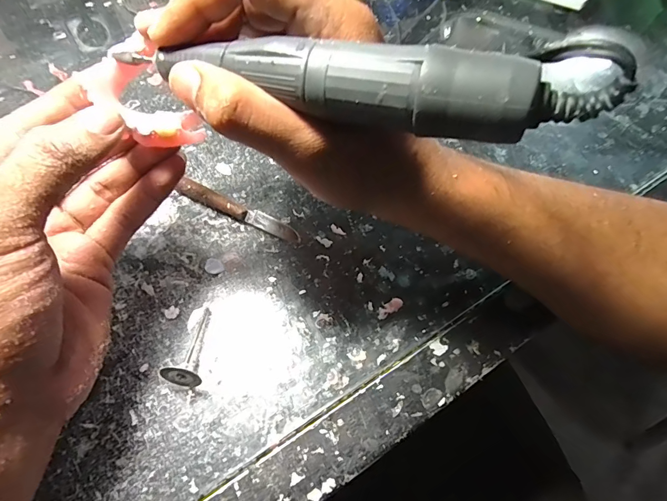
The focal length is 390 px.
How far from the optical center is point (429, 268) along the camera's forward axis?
25.5cm

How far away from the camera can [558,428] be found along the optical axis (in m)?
0.922

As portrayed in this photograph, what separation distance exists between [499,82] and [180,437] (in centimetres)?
20.9

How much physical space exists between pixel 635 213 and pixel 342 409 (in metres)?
0.186

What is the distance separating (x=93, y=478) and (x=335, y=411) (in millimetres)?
121

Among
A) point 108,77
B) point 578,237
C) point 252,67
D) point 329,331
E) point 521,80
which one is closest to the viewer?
point 521,80

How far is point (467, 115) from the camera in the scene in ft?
0.394

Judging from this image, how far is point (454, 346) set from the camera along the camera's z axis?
231 mm

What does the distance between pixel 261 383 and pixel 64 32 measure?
0.386 meters

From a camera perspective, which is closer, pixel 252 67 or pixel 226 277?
pixel 252 67

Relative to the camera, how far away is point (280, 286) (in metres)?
0.243

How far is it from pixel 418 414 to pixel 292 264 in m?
0.116

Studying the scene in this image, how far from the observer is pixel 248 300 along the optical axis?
0.780 ft

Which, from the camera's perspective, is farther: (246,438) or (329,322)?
(329,322)

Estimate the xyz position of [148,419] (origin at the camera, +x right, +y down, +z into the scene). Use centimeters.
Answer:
(-9.6, 8.7, 19.9)

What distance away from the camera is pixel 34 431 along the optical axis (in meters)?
0.143

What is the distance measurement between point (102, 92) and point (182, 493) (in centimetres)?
18.9

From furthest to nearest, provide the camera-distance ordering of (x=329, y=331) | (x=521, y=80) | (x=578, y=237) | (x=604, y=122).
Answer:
(x=604, y=122), (x=329, y=331), (x=578, y=237), (x=521, y=80)

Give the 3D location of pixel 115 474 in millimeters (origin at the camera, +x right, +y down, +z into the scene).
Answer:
(-105, 108, 187)

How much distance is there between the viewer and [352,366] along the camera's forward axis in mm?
221

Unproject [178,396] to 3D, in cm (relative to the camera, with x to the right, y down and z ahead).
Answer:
(-8.3, 7.8, 20.6)

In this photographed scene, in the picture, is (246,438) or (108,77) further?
(246,438)

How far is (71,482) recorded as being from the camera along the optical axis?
18.4 centimetres
